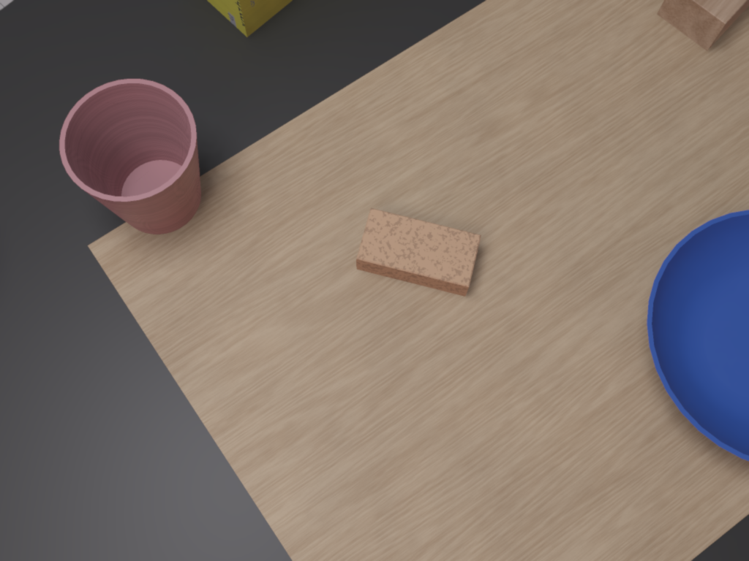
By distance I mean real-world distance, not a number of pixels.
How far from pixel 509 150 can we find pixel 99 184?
0.904 ft

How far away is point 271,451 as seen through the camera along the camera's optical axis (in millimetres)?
547

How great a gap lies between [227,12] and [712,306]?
1.289 feet

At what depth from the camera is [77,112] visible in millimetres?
523

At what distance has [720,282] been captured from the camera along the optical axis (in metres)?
0.578

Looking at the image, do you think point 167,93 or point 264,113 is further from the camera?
point 264,113

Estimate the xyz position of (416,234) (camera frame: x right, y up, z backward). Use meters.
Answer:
(0.027, 0.030, -0.568)

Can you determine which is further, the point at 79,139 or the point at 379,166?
the point at 379,166

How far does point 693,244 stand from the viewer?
56.0 cm

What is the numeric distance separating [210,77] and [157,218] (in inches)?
5.27

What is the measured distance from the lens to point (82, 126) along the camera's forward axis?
0.532 meters

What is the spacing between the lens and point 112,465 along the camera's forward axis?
1.789 ft

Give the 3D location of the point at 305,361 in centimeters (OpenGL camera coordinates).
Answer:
(-4.4, -5.2, -56.5)

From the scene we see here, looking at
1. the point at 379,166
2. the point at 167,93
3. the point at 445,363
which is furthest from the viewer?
the point at 379,166

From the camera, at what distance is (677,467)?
1.797 feet

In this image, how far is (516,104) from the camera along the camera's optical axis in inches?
24.53

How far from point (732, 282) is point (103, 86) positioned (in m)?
0.419
